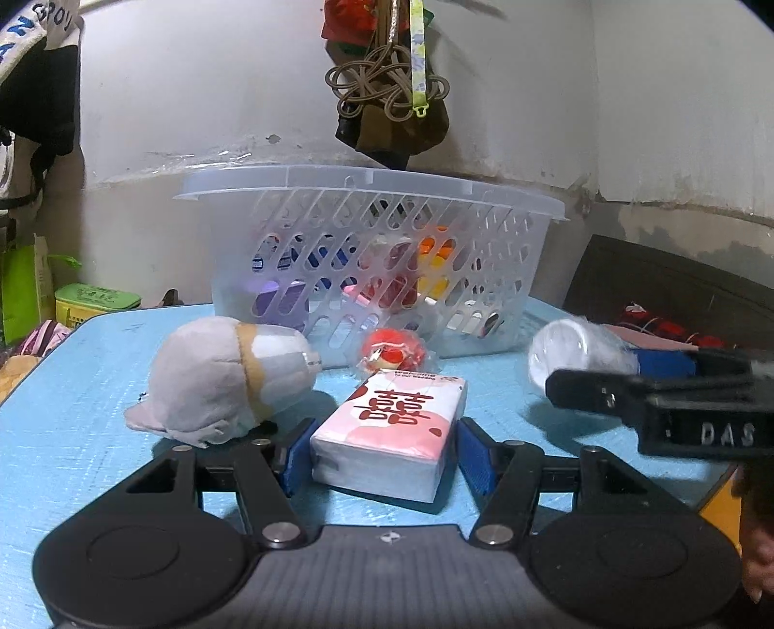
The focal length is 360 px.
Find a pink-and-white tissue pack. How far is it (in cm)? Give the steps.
Pixel: (385, 442)
Edges: (326, 420), (449, 441)
Span in pixels = sqrt((449 - 326)^2 + (441 - 420)^2) = 125 px
Actual span: about 4.7 cm
Distance = focal length * actual span / span in pixels = 360 * 4.7 / 125 = 13.5 cm
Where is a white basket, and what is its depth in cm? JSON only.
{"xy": [286, 226], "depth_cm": 18.9}
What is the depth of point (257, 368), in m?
0.150
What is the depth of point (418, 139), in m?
0.775
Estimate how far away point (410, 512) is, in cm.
12.8
